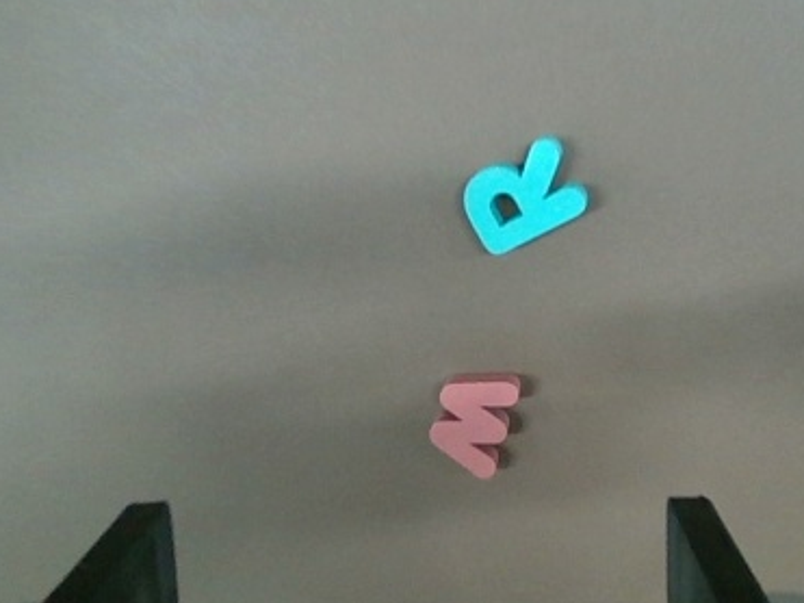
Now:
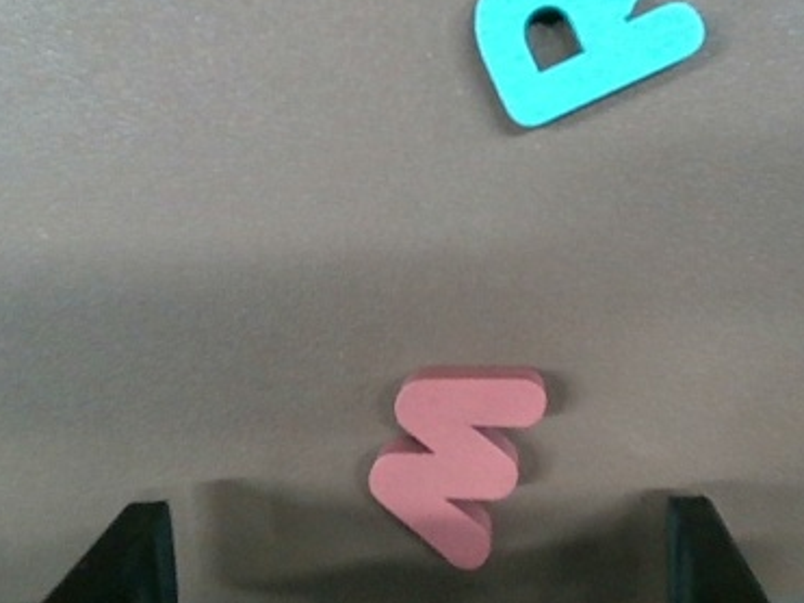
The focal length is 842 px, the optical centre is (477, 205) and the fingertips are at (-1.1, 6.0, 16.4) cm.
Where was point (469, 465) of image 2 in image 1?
[481, 426]
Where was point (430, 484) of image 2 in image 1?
[461, 437]
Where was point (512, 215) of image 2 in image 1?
[494, 295]
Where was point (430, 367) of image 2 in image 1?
[457, 375]
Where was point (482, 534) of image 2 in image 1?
[491, 462]
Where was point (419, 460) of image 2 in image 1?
[454, 424]
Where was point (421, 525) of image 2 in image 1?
[458, 457]
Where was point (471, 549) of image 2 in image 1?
[485, 469]
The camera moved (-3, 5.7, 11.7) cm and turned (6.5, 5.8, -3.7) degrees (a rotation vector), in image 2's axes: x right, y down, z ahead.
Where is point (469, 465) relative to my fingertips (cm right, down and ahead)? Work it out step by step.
Same point in image 1: (481, 426)
Lens distortion: small
Corrected for the turn = (481, 426) rotated by (-6.5, -5.8, 3.7) degrees = (376, 530)
Shift in x = 376 - 469 = -93 px
Pixels from centre = 376 - 477 = -101 px
Depth = (focal length · move right - pixels from centre · move ahead) / shift = (842 · (-3) - (-101) · 11.7) / (-93) = (-2526 - (-1181.7)) / (-93) = -1344.3 / (-93) = 14.5 cm
Right of the camera = (x - centre x) · depth / focal length = (469 - 477) · 14.5 / 842 = -0.1 cm
Down from the camera = (y - centre y) · depth / focal length = (465 - 205) · 14.5 / 842 = 4.5 cm
From the fingertips = (right, down, depth) - fingertips = (-0.1, 4.5, 14.5) - (-1.1, 6.0, 16.4) = (1.0, -1.5, -1.9) cm
Between the fingers? maybe
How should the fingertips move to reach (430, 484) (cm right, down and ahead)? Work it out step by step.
Same point in image 1: (461, 437)
Lens distortion: small
Corrected for the turn = (461, 437) rotated by (-6.5, -5.8, 3.7) degrees = (354, 542)
Shift in x = 354 - 430 = -76 px
Pixels from centre = 354 - 477 = -123 px
Depth = (focal length · move right - pixels from centre · move ahead) / shift = (842 · (-3) - (-123) · 11.7) / (-76) = (-2526 - (-1439.1)) / (-76) = -1086.9 / (-76) = 14.3 cm
Right of the camera = (x - centre x) · depth / focal length = (430 - 477) · 14.3 / 842 = -0.8 cm
Down from the camera = (y - centre y) · depth / focal length = (484 - 205) · 14.3 / 842 = 4.7 cm
From the fingertips = (right, down, depth) - fingertips = (-0.8, 4.7, 14.3) - (-1.1, 6.0, 16.4) = (0.3, -1.3, -2.1) cm
Between the fingers? maybe
